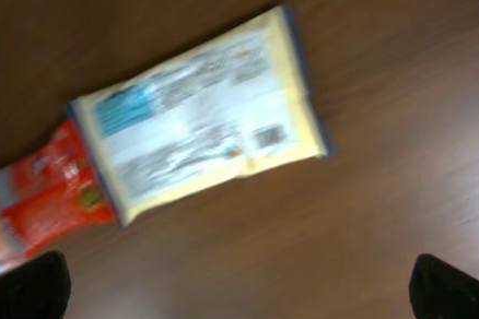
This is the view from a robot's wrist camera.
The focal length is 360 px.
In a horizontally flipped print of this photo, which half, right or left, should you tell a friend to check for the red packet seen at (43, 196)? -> right
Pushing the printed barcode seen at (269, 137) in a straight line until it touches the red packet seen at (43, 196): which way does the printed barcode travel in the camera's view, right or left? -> left
